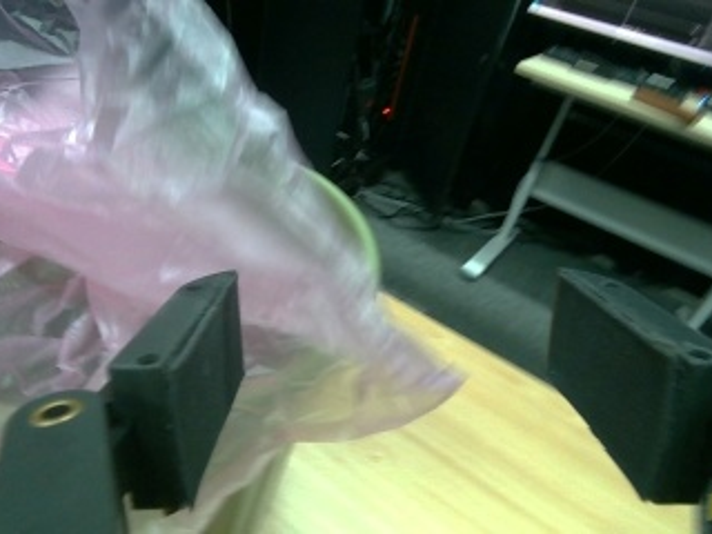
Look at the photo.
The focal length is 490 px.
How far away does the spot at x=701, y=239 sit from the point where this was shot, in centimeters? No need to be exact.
Close to 169 cm.
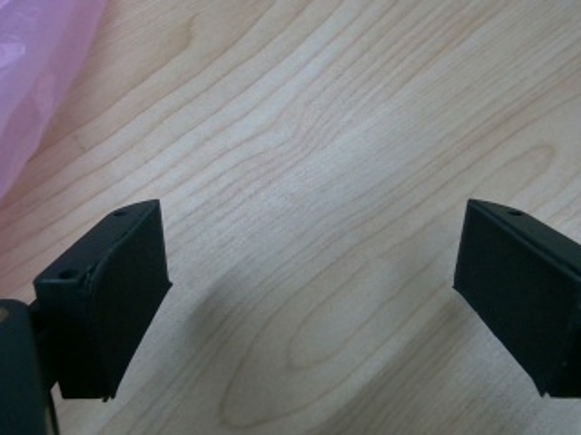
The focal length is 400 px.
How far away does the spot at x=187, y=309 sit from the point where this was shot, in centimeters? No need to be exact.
Close to 11 cm.
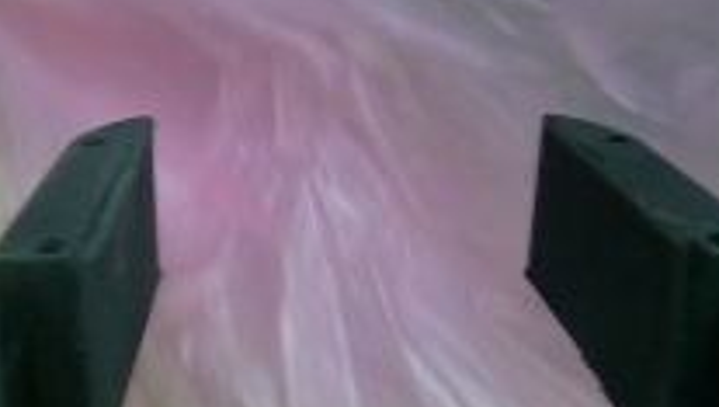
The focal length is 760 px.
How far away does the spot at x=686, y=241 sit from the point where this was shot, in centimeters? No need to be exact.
Close to 8 cm.
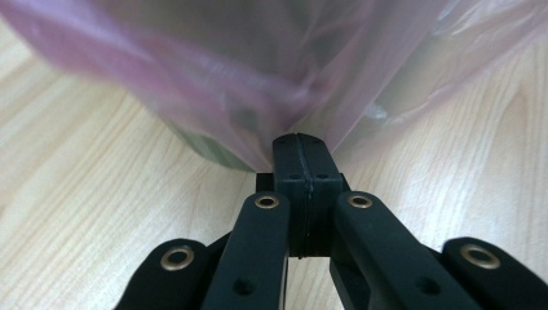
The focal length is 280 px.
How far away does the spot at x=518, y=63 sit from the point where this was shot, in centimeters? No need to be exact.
Close to 18 cm.
